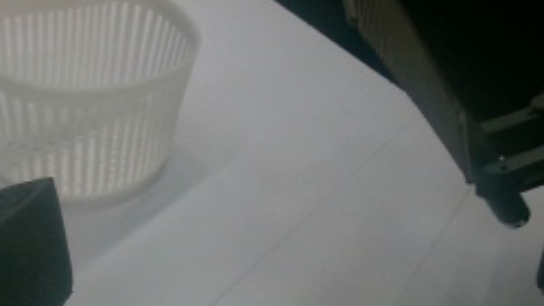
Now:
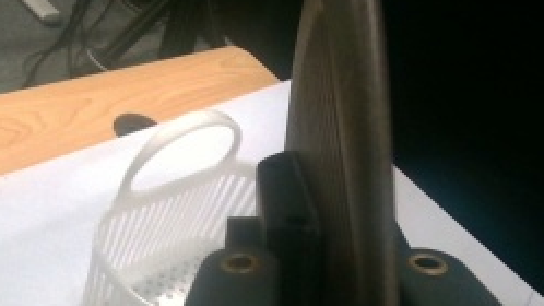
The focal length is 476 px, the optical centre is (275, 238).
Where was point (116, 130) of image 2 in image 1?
hidden
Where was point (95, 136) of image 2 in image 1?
hidden
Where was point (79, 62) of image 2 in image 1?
hidden
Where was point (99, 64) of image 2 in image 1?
hidden
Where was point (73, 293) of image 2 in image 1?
out of view
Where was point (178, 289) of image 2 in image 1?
[89, 134]
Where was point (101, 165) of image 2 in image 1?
hidden
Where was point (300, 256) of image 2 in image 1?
moved
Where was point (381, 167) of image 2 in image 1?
moved
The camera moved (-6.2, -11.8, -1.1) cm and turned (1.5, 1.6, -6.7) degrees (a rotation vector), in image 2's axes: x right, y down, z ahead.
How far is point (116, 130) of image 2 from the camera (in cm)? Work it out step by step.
Same point in image 1: hidden, so can't triangulate
Depth ≈ 45.1 cm
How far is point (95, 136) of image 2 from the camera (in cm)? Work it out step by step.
Same point in image 1: hidden, so can't triangulate
Depth ≈ 43.5 cm
